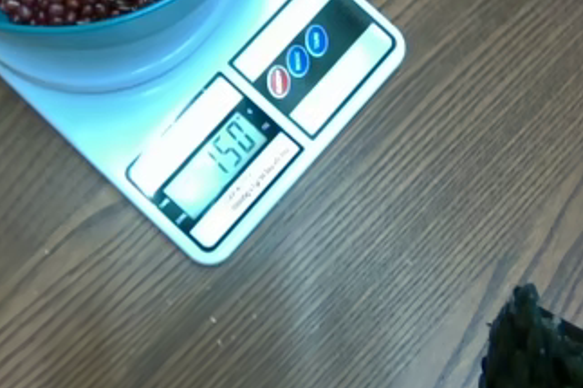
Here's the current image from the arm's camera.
Is the scale at column 343, row 47 still farther away than 30 cm along the line the tool tip is pointing? no
In the left-right direction, how far is the scale at column 343, row 47 from the fingers? Answer in cm. Reply in plain English. That's 6.1 cm right.
